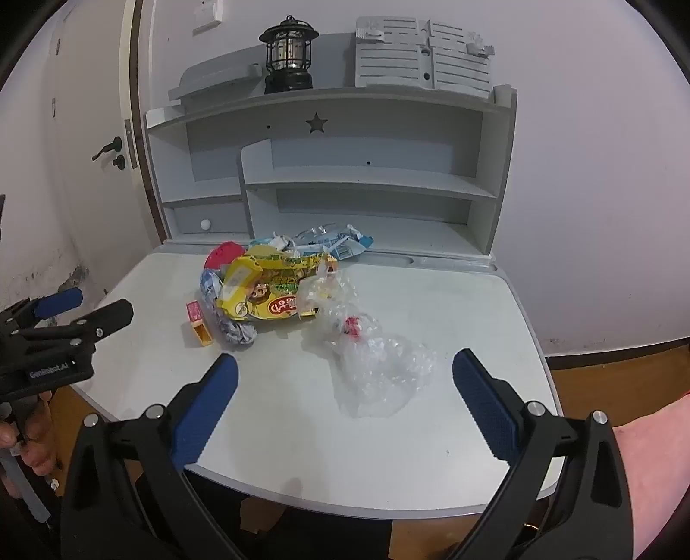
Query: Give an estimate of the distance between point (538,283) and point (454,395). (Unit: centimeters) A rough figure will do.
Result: The distance of point (538,283) from point (454,395) is about 65cm.
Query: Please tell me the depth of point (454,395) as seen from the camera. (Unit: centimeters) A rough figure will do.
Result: From the viewpoint of this photo, point (454,395) is 25cm away.
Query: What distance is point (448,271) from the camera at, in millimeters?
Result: Looking through the camera, point (448,271) is about 436mm away.
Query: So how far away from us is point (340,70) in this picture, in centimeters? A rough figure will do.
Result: Point (340,70) has a depth from the camera of 42cm.
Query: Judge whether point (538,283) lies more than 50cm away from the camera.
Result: Yep
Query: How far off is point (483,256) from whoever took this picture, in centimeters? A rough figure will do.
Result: Point (483,256) is at a depth of 47cm.
